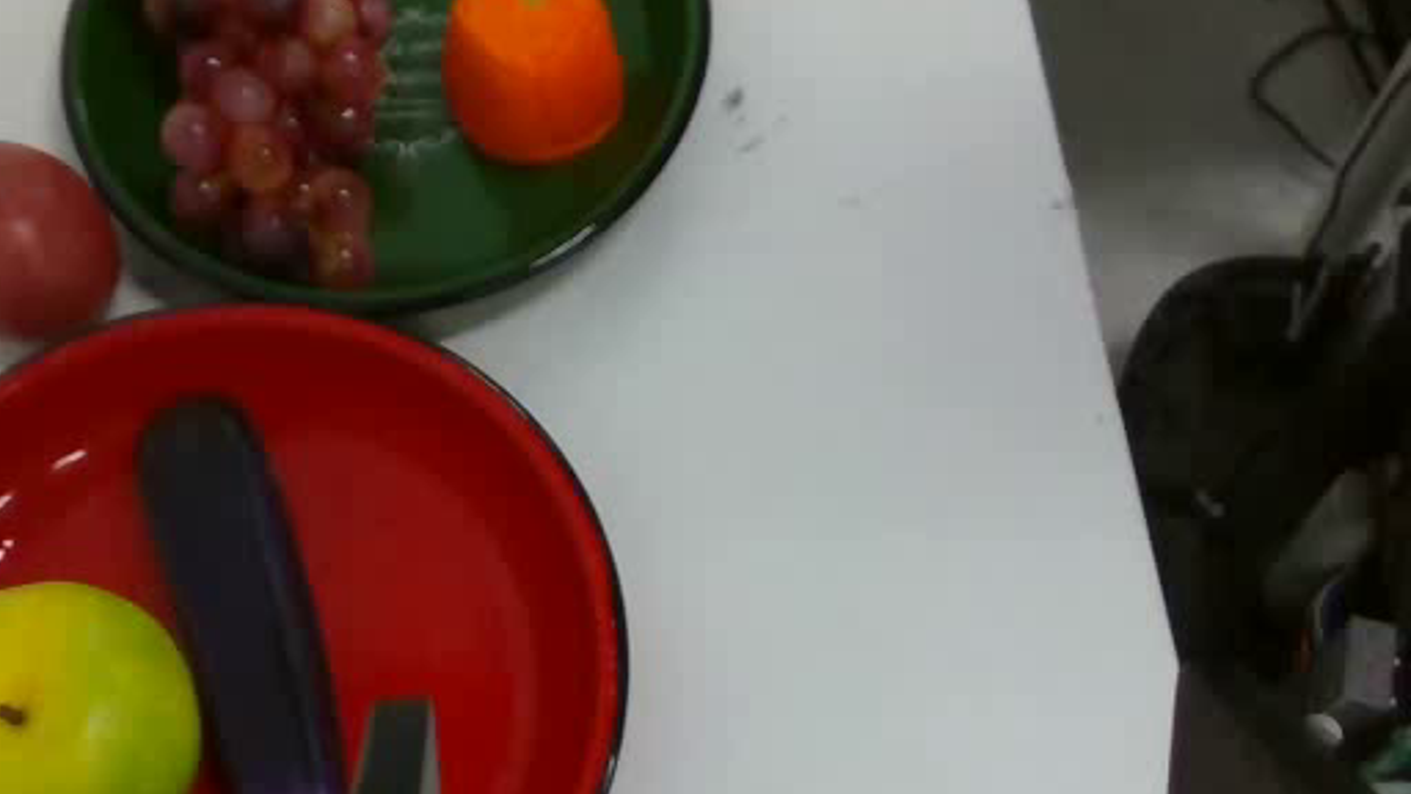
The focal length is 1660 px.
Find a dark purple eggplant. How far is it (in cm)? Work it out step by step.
Pixel: (232, 580)
Edges: (176, 635), (312, 597)
Apparent size = √((312 - 176)² + (635 - 597)²) = 141 px
True size ≈ 3.9 cm
Depth = focal length × true size / apparent size = 1660 × 3.9 / 141 = 45.9 cm
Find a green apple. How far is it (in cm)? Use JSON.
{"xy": [39, 726], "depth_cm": 43.3}
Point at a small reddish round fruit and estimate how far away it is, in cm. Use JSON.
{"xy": [17, 238], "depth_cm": 50.9}
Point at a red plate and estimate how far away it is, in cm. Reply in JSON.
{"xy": [505, 599], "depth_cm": 49.0}
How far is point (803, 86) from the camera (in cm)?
57.0
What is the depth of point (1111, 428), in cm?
50.8
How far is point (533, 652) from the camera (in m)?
0.482
